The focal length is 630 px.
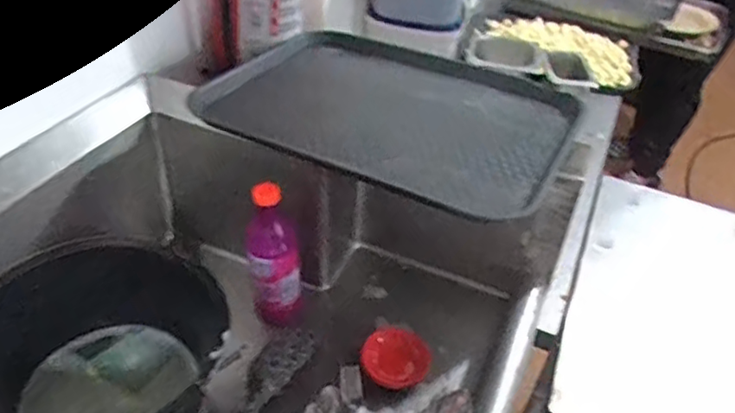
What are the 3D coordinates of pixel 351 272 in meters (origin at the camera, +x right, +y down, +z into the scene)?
(-0.024, 0.098, 0.941)

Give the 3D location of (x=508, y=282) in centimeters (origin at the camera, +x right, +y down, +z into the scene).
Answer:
(20.0, 10.8, 90.1)

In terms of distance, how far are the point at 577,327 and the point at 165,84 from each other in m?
0.908

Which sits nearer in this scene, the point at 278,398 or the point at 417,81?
the point at 278,398

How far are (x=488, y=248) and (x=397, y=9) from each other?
0.769 metres

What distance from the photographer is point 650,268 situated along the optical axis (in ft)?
3.829

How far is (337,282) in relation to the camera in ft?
3.063

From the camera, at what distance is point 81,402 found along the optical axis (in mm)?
716

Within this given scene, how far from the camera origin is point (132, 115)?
0.830 m

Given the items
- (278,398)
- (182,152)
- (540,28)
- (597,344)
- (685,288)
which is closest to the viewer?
(278,398)

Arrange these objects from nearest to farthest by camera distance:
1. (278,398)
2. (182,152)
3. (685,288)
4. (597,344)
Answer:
1. (278,398)
2. (182,152)
3. (685,288)
4. (597,344)

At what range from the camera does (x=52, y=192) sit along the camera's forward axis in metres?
0.750

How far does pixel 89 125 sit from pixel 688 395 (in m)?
1.157

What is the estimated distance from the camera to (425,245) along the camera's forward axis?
36.63 inches

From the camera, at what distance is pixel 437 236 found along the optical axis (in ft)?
2.989

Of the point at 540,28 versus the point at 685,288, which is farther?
the point at 540,28

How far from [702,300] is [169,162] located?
940 millimetres

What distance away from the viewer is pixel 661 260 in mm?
1169

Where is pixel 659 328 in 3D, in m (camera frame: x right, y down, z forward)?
(0.557, 0.234, 1.208)

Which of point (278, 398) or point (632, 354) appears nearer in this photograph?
point (278, 398)

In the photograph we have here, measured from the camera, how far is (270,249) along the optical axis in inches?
31.61

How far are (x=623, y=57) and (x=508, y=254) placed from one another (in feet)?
3.293

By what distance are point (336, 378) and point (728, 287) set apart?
739 mm
